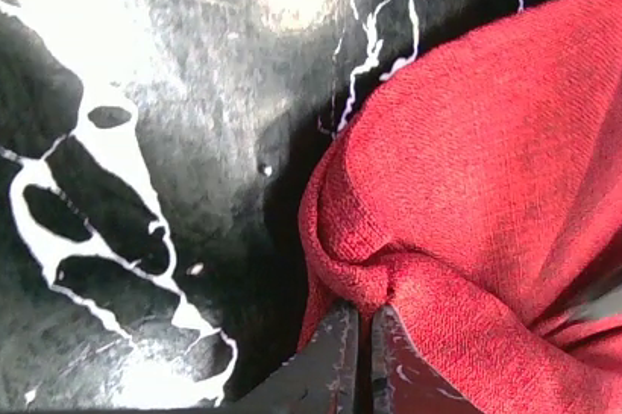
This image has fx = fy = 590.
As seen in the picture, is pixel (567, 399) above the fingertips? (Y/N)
N

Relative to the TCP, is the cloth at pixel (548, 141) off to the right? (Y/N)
Y

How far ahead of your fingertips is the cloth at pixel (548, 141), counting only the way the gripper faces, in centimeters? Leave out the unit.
4.9

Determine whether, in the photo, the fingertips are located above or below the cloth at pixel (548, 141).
below

